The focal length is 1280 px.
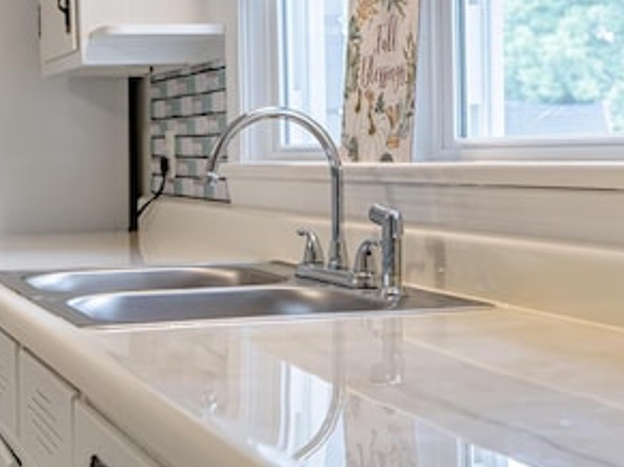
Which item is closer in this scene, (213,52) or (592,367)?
(592,367)

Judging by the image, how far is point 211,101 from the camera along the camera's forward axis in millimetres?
2930

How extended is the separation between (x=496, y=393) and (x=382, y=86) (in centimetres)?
107

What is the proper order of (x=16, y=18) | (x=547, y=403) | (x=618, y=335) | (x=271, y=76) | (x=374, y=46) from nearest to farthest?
(x=547, y=403) < (x=618, y=335) < (x=374, y=46) < (x=271, y=76) < (x=16, y=18)

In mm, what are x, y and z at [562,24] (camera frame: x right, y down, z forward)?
(342, -286, 1772)

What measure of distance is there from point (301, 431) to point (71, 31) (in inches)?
79.6

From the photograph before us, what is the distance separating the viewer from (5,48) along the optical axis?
319cm

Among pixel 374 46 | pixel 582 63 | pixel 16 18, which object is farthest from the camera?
pixel 16 18

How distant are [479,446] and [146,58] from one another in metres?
2.10

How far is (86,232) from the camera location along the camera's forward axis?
331 centimetres

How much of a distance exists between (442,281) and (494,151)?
261 mm

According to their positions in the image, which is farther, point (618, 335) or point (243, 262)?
point (243, 262)

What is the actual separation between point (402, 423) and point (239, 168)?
1739mm

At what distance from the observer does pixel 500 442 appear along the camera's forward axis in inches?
34.6

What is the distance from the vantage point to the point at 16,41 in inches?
126

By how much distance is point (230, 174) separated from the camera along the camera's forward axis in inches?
106

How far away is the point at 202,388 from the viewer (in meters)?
1.07

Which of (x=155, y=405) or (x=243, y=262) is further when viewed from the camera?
(x=243, y=262)

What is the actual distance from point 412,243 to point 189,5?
1.18 meters

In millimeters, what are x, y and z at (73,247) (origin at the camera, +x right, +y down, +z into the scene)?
(-523, 31, 2795)

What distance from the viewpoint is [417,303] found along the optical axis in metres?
1.63

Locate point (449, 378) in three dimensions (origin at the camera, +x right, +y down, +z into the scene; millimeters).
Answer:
(118, 124, 1124)

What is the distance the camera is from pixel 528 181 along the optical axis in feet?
5.40
